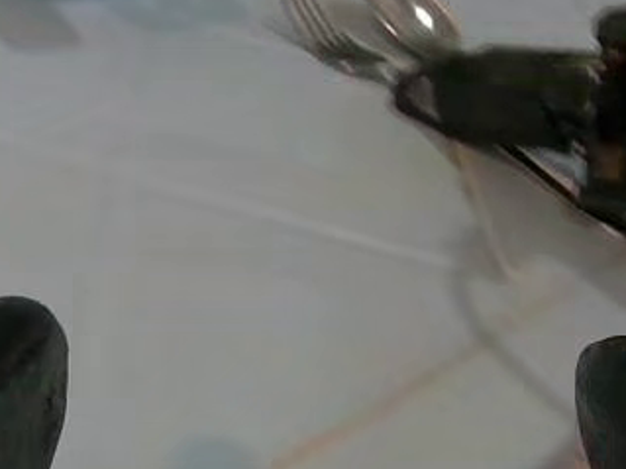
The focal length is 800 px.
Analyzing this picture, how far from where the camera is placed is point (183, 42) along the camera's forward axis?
29.1 centimetres

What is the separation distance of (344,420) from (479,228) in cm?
9.3

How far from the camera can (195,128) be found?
248 mm

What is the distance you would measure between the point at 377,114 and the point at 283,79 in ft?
0.12

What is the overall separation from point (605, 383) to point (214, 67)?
21.1 centimetres

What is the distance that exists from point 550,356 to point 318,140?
10.2cm

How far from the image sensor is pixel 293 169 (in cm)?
24.3

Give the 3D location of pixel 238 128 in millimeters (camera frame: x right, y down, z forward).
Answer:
(-24, -33, 254)

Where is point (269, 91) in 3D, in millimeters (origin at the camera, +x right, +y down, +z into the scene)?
(-15, -49, 279)

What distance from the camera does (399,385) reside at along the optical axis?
18.4cm

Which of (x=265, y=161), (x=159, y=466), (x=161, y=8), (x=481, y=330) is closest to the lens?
(x=159, y=466)

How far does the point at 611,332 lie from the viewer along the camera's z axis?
0.22 meters

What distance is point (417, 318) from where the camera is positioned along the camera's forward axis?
20.4cm

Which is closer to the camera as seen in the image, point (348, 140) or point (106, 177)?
point (106, 177)

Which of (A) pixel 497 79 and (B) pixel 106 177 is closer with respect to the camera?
(B) pixel 106 177

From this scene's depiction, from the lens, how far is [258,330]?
18.5cm

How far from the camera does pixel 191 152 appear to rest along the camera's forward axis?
0.778ft

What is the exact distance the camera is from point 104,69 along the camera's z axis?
0.26 metres

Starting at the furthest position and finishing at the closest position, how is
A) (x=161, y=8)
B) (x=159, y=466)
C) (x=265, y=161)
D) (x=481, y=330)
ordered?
(x=161, y=8)
(x=265, y=161)
(x=481, y=330)
(x=159, y=466)

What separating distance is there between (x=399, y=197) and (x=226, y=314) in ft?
0.27

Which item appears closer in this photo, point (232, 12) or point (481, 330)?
point (481, 330)

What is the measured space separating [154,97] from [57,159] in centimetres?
4.9

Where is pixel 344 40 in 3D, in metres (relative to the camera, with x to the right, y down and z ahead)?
(0.012, -0.076, 0.324)
